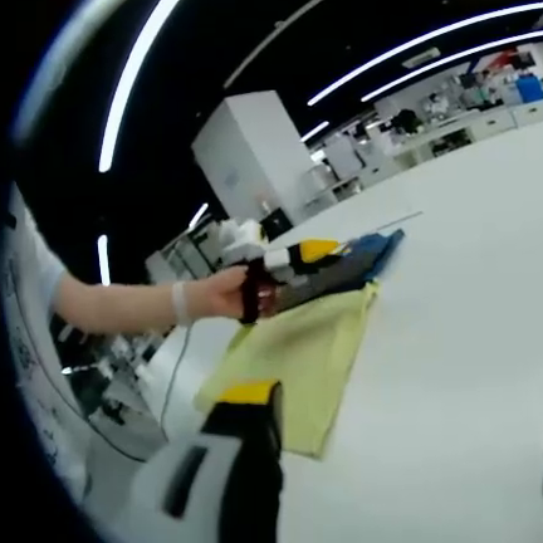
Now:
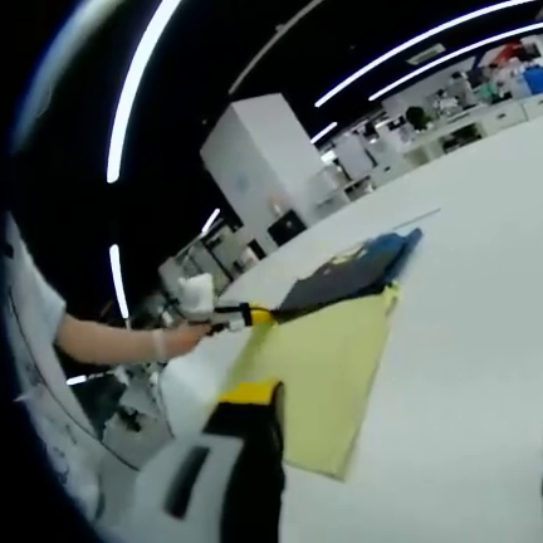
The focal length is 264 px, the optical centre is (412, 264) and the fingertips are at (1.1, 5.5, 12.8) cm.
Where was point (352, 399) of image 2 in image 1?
[331, 386]
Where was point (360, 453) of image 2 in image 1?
[337, 433]
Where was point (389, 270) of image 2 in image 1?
[370, 268]
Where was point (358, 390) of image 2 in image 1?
[337, 378]
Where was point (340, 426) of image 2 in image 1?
[319, 410]
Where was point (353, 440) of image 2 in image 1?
[331, 422]
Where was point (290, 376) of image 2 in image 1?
[275, 367]
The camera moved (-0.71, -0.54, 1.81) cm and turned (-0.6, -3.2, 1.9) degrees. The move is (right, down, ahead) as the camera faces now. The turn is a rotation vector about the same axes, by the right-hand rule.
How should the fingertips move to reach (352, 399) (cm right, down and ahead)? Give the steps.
In image 1: (331, 386)
Lens distortion: noticeable, but triangulation still works here
Corrected for the turn = (331, 386) rotated by (0.6, 3.2, -1.9) degrees = (351, 383)
Parallax in y = 383 - 399 = -16 px
Pixels from centre = 383 - 264 = 119 px
Depth = (focal length * move down - pixels from centre * move ahead) / parallax = (264 * (-0.54) - 119 * 1.81) / (-16) = (-142.56 - 215.39) / (-16) = -357.95 / (-16) = 22.4 cm
Right of the camera ≈ -5.7 cm
Down from the camera ≈ 12.8 cm
Offset = (right, down, depth) - fingertips = (-5.7, 12.8, 22.4) - (1.1, 5.5, 12.8) = (-6.8, 7.3, 9.6) cm
Is that point where the fingertips would close? no
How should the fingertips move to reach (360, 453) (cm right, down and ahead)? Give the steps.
In image 1: (337, 433)
Lens distortion: too large to triangulate
Estimated depth ≈ 16.5 cm
Right of the camera ≈ -4.0 cm
Down from the camera ≈ 14.7 cm
Offset = (right, down, depth) - fingertips = (-4.0, 14.7, 16.5) - (1.1, 5.5, 12.8) = (-5.1, 9.2, 3.7) cm
Is that point where the fingertips would close? no
